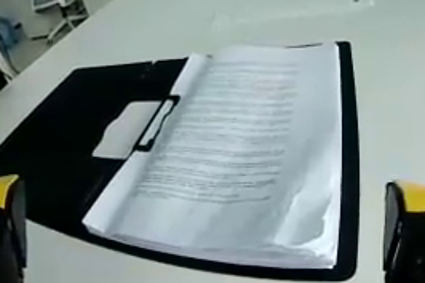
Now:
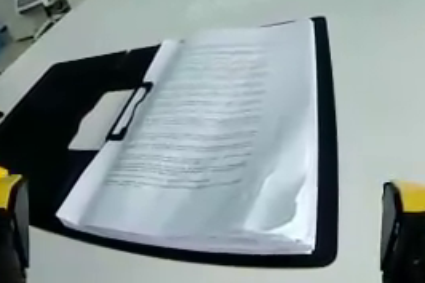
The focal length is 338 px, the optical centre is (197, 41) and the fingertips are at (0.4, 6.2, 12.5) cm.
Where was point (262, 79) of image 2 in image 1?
[291, 99]
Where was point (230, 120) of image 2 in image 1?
[259, 138]
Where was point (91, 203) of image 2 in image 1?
[119, 212]
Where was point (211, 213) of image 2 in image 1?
[240, 227]
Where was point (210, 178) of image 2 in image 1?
[239, 193]
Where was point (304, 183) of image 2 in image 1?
[330, 201]
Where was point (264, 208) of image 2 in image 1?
[293, 225]
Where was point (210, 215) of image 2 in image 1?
[239, 229]
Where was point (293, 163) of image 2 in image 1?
[320, 183]
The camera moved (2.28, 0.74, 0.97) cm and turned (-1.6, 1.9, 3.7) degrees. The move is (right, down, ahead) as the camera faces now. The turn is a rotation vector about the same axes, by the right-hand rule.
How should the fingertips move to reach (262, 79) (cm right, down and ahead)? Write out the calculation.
Match in image 1: (291, 99)
Lens distortion: too large to triangulate
Depth: about 34.2 cm
Right of the camera = (x - centre x) * depth / focal length = (262 - 197) * 34.2 / 338 = 6.6 cm
Down from the camera = (y - centre y) * depth / focal length = (79 - 41) * 34.2 / 338 = 3.8 cm
Offset = (right, down, depth) - fingertips = (6.6, 3.8, 34.2) - (0.4, 6.2, 12.5) = (6.2, -2.4, 21.7) cm
Is that point where the fingertips would close? no
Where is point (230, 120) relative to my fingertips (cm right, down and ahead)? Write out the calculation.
Match in image 1: (259, 138)
Lens distortion: small
Without the rotation = (259, 138) rotated by (1.6, -1.9, -3.7) degrees = (253, 124)
Disparity in x = 253 - 230 = 23 px
Pixels from centre = 253 - 197 = 56 px
Depth = (focal length * move right - pixels from centre * move ahead) / disparity = (338 * 2.28 - 56 * 0.97) / 23 = (770.64 - 54.32) / 23 = 716.32 / 23 = 31.1 cm
Right of the camera: about 3.1 cm
Down from the camera: about 7.5 cm
Offset = (right, down, depth) - fingertips = (3.1, 7.5, 31.1) - (0.4, 6.2, 12.5) = (2.7, 1.3, 18.6) cm
Is that point where the fingertips would close? no
